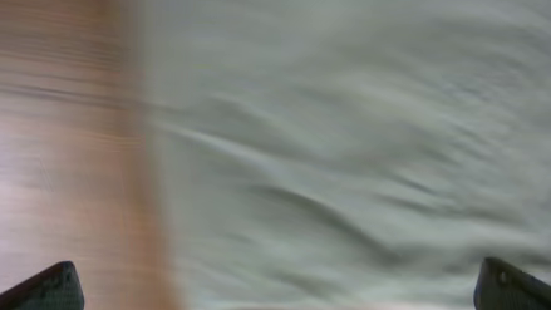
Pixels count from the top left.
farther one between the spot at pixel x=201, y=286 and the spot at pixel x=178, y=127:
The spot at pixel x=201, y=286
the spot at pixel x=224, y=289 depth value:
277 millimetres
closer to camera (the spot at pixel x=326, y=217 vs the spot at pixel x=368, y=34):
The spot at pixel x=368, y=34
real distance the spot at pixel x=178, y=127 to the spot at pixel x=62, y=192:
83 millimetres
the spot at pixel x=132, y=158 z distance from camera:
226 millimetres
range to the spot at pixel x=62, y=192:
237 millimetres
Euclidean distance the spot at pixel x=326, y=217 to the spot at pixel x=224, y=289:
89 millimetres
